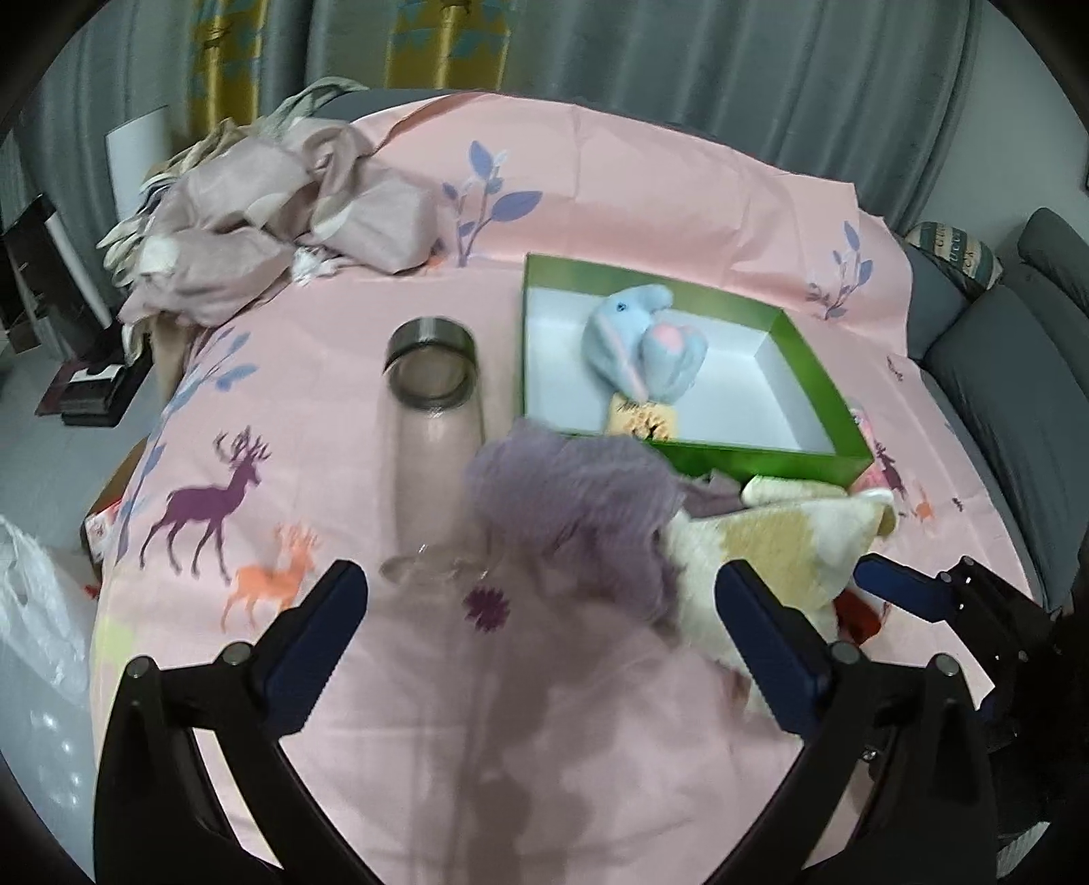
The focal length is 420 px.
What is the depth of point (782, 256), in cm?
51.7
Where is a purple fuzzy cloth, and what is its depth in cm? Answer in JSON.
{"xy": [591, 505], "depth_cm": 16.5}
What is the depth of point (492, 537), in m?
0.243
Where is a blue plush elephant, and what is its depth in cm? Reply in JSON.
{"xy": [648, 357], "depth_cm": 28.3}
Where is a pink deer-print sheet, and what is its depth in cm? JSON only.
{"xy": [508, 730], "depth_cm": 17.3}
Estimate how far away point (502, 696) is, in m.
0.184
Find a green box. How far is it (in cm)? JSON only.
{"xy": [800, 413], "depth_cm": 34.2}
